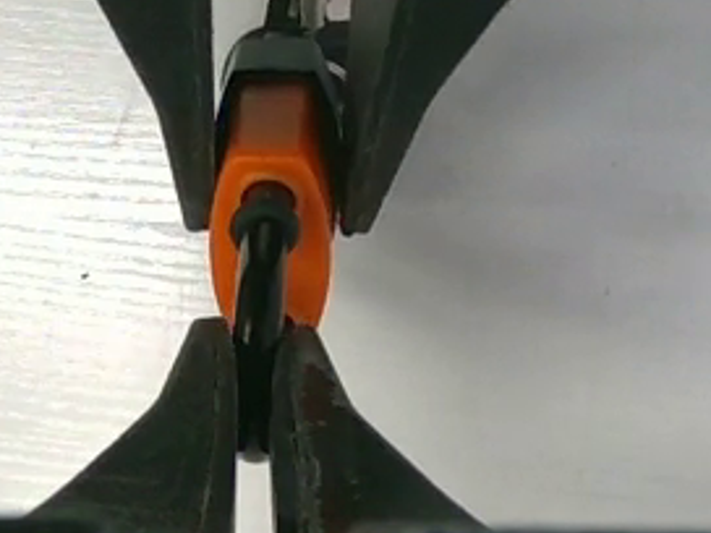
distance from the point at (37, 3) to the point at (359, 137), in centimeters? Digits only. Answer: 10.5
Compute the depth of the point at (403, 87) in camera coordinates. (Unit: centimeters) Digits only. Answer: 15.0
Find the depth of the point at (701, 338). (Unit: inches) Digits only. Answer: 9.6
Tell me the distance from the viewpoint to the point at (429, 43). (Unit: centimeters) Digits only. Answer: 14.1
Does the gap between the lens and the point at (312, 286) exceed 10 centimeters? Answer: Yes.
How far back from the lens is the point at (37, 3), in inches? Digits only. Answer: 9.0
